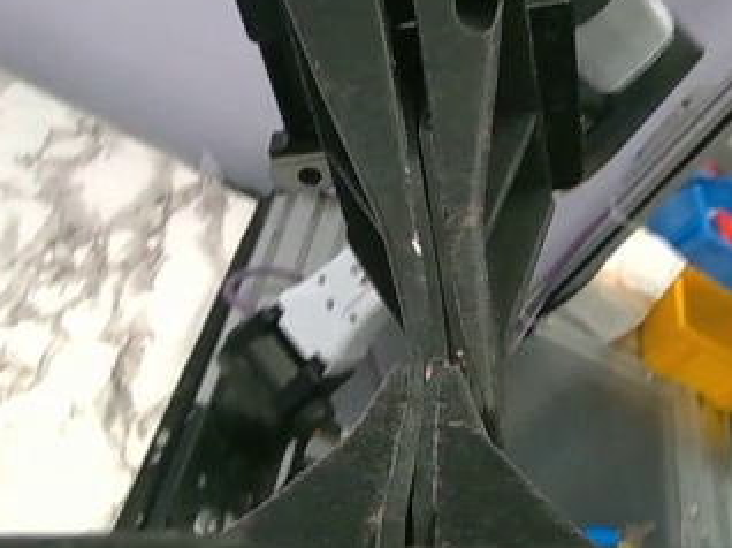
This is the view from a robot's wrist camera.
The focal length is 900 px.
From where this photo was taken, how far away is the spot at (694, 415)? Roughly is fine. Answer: About 40 inches.
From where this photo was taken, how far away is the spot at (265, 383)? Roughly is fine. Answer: About 25 inches.
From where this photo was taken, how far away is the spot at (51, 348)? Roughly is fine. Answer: About 28 inches.
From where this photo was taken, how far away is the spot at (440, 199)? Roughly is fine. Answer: About 6 inches.
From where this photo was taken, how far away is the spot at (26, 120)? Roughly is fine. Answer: About 33 inches.
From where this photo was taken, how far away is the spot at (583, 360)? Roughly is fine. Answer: About 39 inches.
